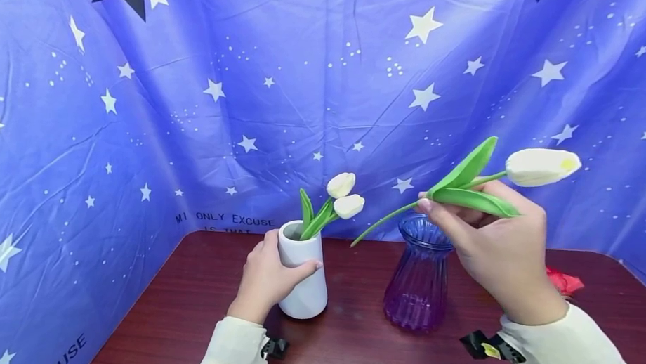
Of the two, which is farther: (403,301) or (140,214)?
(140,214)

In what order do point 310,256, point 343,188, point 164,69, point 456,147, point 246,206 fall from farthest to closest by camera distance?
point 246,206 > point 456,147 > point 164,69 > point 310,256 > point 343,188

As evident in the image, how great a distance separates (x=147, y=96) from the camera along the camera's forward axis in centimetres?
62.2

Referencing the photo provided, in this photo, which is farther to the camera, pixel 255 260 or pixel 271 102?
pixel 271 102

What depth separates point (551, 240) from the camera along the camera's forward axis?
0.84 m

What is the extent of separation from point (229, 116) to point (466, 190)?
19.80 inches

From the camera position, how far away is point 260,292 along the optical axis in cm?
44.0

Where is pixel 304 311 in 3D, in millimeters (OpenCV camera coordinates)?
(-33, 258, 576)

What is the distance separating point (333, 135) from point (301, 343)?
0.42m

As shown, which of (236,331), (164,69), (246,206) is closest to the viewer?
(236,331)

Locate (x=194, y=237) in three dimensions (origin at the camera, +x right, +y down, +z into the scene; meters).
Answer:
(-0.337, 0.160, 0.830)

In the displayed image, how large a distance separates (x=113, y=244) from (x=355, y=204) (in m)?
0.42

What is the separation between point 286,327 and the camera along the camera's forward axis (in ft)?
1.89

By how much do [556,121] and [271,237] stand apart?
55.0 centimetres

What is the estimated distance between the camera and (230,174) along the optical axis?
74.0cm

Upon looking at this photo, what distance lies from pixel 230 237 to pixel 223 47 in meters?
0.50

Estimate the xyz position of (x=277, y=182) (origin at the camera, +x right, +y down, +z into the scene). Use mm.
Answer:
(-102, 2, 740)

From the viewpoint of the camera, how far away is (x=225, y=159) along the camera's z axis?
0.72 meters

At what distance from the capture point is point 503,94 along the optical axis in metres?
0.68

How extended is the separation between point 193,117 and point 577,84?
0.69 meters

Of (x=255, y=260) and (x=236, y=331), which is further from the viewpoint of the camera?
(x=255, y=260)

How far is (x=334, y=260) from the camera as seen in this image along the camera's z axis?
76.1cm

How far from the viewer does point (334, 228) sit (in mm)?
794
